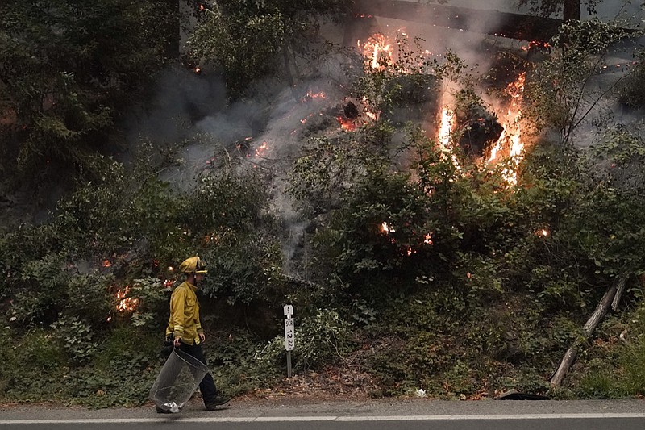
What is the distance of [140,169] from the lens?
38.7 feet

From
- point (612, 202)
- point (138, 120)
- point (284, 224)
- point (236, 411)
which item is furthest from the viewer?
point (138, 120)

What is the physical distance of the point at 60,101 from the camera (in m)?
12.5

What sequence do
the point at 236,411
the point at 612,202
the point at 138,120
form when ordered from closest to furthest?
the point at 236,411
the point at 612,202
the point at 138,120

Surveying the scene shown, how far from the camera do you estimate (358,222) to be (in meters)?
9.96

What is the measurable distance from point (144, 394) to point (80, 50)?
27.8 ft

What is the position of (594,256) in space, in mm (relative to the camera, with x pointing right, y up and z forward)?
(4181, -644, 9031)

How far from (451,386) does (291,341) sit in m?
2.17

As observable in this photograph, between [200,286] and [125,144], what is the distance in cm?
564

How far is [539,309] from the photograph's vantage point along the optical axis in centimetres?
879

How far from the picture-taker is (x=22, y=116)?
1255 cm

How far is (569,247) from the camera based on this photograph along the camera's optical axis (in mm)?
9422

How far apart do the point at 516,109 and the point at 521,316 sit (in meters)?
6.00

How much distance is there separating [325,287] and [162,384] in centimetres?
379

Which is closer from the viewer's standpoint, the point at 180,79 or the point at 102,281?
the point at 102,281

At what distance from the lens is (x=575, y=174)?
423 inches

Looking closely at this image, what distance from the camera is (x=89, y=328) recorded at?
966 cm

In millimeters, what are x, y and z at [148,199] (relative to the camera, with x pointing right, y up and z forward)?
(-3205, 283, 10844)

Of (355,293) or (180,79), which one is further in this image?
(180,79)

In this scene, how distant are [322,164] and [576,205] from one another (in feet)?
15.1

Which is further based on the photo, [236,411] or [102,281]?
[102,281]

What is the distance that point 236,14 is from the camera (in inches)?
548

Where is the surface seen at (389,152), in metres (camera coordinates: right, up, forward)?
(1.35, 1.25, 11.83)
